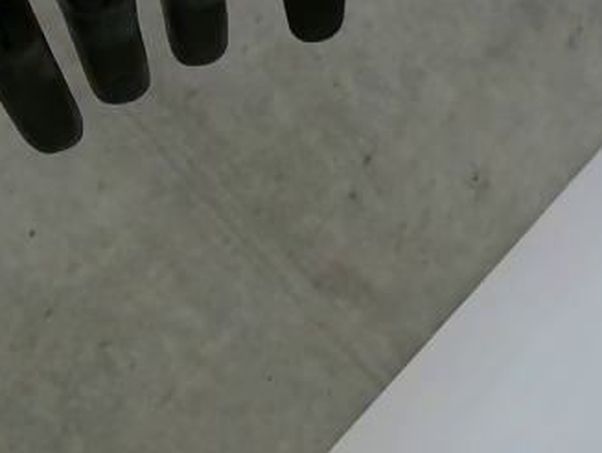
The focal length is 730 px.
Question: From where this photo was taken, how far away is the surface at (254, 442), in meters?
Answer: 0.633 m.

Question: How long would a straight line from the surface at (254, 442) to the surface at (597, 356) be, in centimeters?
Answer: 32.3 cm.

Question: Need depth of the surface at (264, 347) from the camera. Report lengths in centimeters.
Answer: 64.9 cm.

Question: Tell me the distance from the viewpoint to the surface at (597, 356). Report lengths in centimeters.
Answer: 43.0 cm.

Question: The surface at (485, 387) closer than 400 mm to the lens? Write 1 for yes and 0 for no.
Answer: 0

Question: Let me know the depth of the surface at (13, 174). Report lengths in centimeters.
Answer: 61.3 cm.

